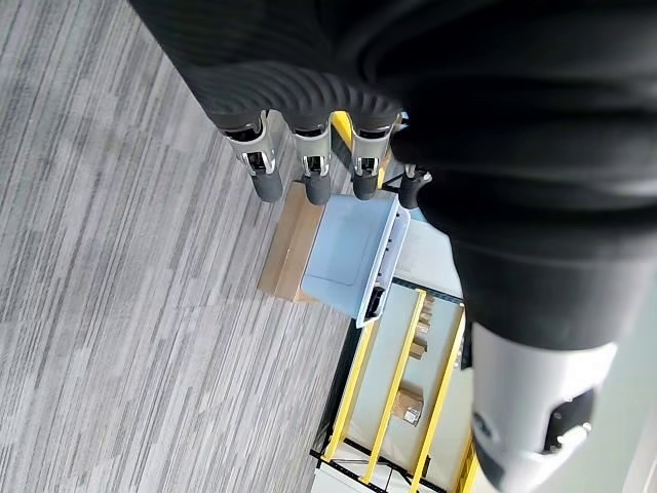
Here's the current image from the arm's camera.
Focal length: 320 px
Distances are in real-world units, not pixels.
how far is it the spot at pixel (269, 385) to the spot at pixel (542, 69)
58.2 inches

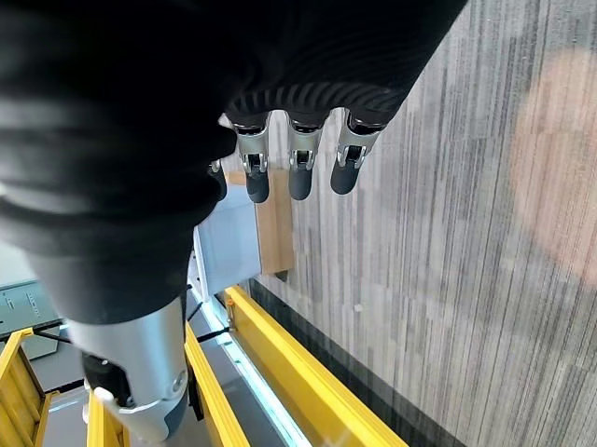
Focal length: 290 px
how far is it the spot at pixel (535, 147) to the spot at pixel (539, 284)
8.9 inches

